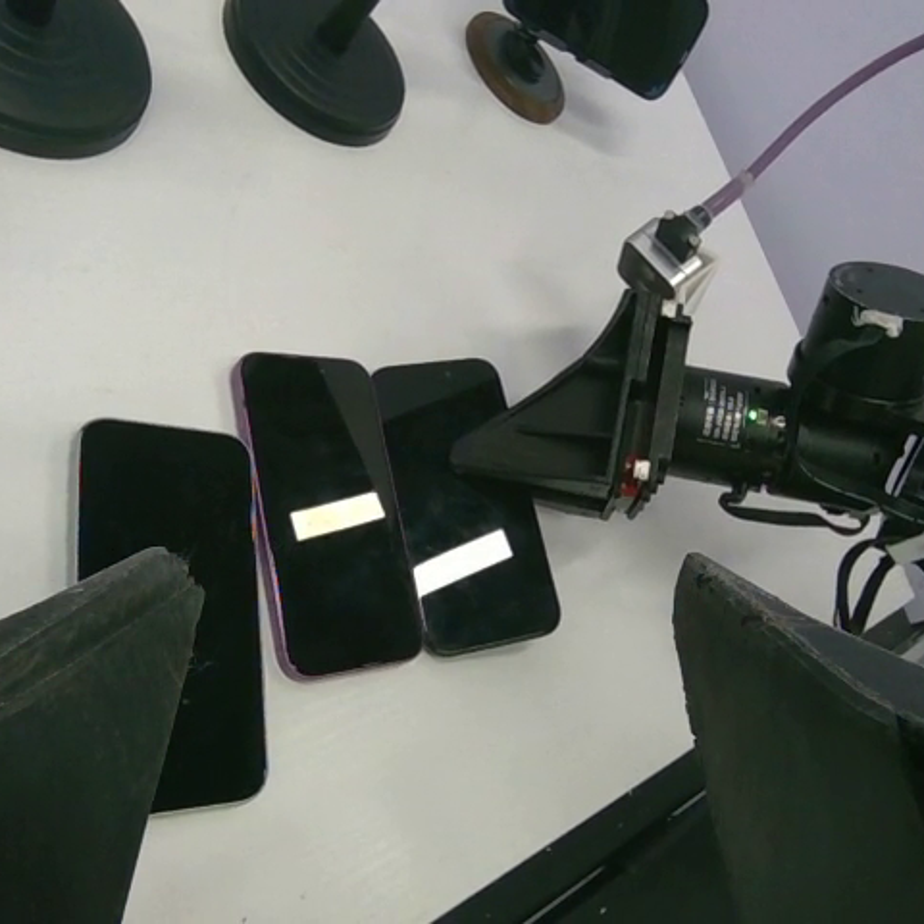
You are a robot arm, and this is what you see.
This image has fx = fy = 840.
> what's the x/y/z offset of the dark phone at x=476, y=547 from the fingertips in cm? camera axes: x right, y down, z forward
(1.5, 2.1, 26.7)
